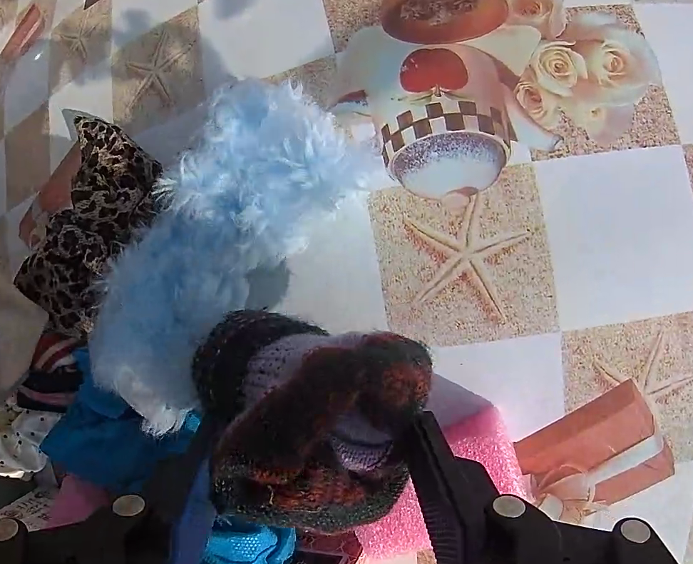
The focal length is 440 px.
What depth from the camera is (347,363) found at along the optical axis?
0.10 meters

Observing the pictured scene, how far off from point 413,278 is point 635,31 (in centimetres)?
14.3

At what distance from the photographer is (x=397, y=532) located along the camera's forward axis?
0.485 feet

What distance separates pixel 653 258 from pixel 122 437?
228 mm

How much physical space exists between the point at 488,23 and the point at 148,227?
158mm

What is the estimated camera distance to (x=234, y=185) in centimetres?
14.3

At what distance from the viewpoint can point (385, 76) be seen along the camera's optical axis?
163 millimetres

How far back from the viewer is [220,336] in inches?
4.81

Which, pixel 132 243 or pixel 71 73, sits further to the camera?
pixel 71 73

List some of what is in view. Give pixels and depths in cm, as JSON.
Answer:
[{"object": "dark knitted sock", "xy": [314, 420], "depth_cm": 9.2}]

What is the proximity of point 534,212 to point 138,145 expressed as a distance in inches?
7.49

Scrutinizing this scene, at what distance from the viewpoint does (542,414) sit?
15.3cm

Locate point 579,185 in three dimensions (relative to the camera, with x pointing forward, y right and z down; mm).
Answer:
(144, 86, -36)

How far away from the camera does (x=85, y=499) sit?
15.8 centimetres

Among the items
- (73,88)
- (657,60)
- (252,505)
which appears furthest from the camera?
(73,88)

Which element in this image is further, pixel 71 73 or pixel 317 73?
pixel 71 73

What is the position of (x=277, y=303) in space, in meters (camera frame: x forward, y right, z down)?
(0.184, -0.029, 0.009)

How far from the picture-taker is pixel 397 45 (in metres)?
0.16
